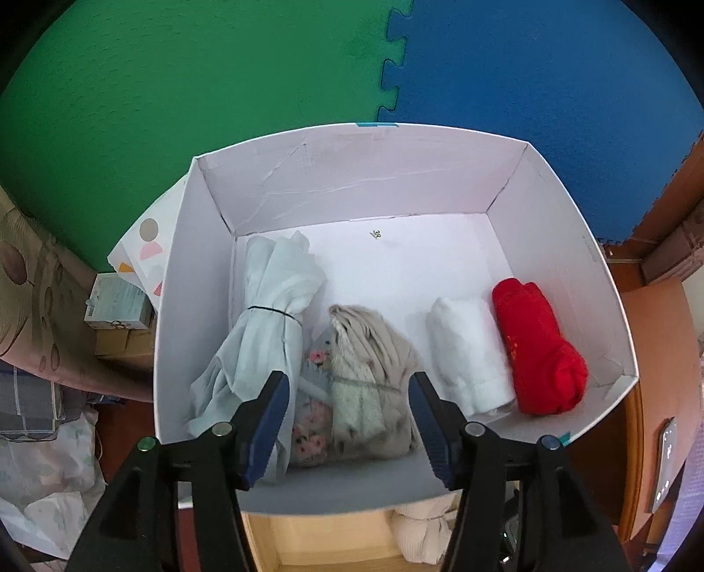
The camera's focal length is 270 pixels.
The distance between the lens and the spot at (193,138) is 28.0 centimeters.
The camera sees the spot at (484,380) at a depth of 16.2 centimeters.
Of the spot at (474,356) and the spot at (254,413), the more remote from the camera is the spot at (474,356).
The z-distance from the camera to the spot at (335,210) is 25.0 centimeters.
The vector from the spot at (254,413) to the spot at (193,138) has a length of 37.8 centimeters.
